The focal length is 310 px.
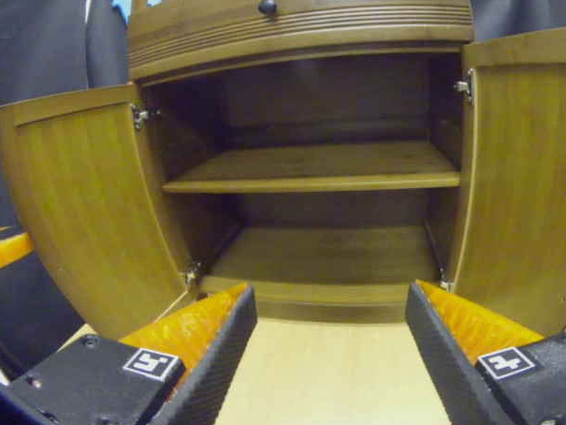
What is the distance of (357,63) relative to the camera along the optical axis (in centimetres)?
60.1

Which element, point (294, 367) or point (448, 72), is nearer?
point (448, 72)

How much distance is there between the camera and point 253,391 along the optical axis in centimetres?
46.5

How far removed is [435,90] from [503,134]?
0.330 m

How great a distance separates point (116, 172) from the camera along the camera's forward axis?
1.488 feet

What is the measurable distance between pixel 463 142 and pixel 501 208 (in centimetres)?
13.6

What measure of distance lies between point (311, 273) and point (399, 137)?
42.6 centimetres

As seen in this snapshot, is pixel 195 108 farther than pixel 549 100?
Yes

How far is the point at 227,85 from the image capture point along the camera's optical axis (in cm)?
70.1

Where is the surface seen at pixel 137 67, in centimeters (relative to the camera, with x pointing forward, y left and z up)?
(40.6, 26.1, 26.1)

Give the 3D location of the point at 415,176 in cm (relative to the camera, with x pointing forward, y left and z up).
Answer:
(40.9, -19.7, 5.8)

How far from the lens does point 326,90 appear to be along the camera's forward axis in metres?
0.654

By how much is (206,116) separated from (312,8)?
42.7cm

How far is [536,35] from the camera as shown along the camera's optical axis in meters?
0.139

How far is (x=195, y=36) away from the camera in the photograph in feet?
1.206

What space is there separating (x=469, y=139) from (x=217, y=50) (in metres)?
0.390

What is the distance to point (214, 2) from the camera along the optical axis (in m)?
0.336

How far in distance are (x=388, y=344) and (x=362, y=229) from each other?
0.370 metres

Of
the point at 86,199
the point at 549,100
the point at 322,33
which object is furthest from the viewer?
the point at 86,199

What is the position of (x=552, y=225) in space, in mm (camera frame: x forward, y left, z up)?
(184, -234, -24)

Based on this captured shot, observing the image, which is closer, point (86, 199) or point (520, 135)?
point (520, 135)

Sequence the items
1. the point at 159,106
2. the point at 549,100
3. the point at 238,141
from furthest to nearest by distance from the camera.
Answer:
the point at 238,141, the point at 159,106, the point at 549,100

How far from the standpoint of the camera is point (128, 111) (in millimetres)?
441
